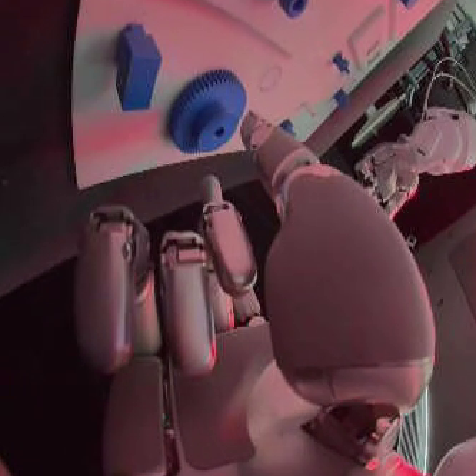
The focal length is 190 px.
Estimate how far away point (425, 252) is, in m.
2.293
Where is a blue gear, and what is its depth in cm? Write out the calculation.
Location: (206, 113)
Opposite edges: (175, 144), (239, 80)
Size in pixels = √((239 − 175)² + (144 − 80)²) = 91 px
True size ≈ 5.7 cm
Depth = focal length × true size ÷ size in pixels = 190 × 5.7 ÷ 91 = 11.9 cm
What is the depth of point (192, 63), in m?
0.098
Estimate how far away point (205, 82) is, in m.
0.107
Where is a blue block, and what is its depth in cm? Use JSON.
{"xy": [139, 59], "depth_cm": 5.3}
